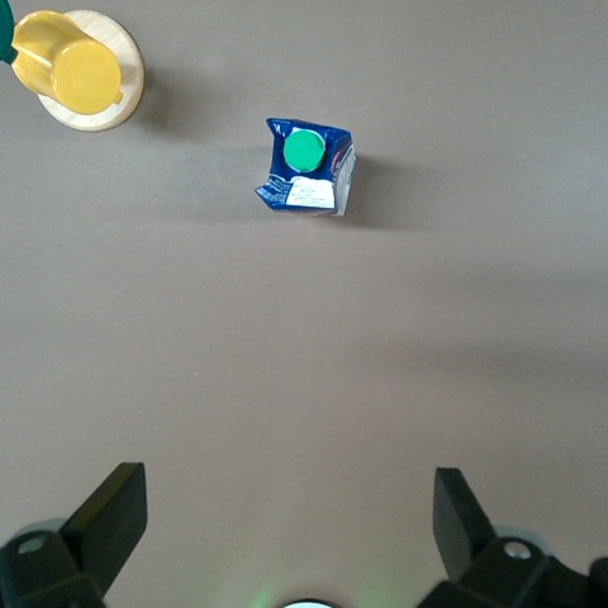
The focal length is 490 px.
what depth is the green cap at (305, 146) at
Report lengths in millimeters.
384 mm
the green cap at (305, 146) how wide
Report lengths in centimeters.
3 cm
